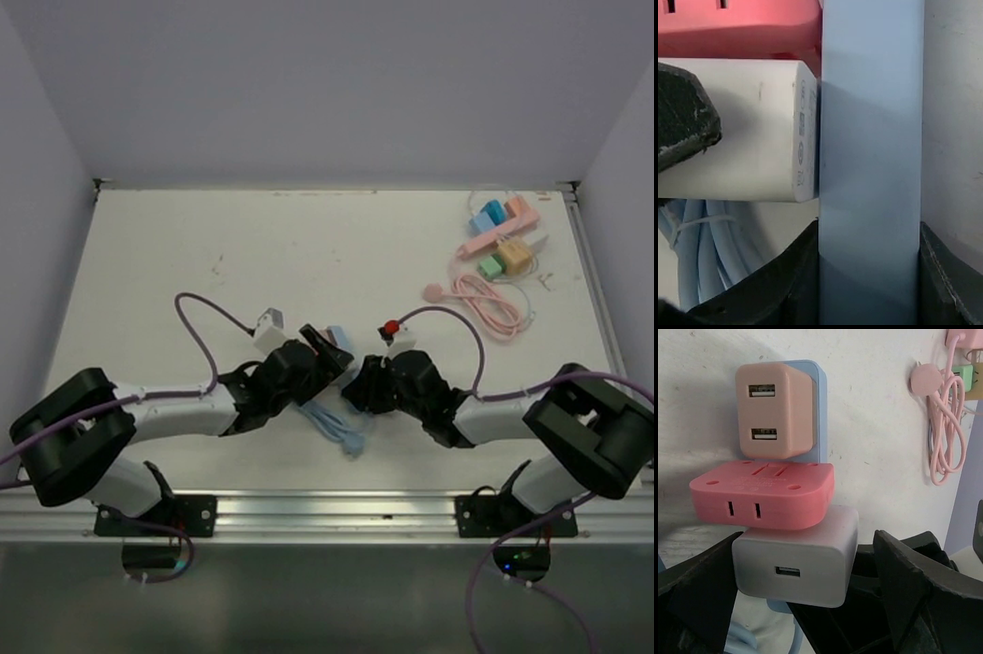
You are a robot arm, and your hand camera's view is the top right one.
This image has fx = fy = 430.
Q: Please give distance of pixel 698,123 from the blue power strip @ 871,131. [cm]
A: approx 4.6 cm
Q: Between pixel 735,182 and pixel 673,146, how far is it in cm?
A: It's about 1.8 cm.
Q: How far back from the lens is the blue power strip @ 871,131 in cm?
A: Estimated at 10.9 cm.
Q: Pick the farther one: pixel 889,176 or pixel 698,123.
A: Pixel 889,176 is further away.
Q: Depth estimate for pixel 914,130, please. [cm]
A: Looks like 10.8 cm.
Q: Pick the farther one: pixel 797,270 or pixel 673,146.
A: It's pixel 797,270.
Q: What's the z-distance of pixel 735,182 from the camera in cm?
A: That's 9.1 cm.
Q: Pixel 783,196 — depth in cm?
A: I'd say 9.1 cm.
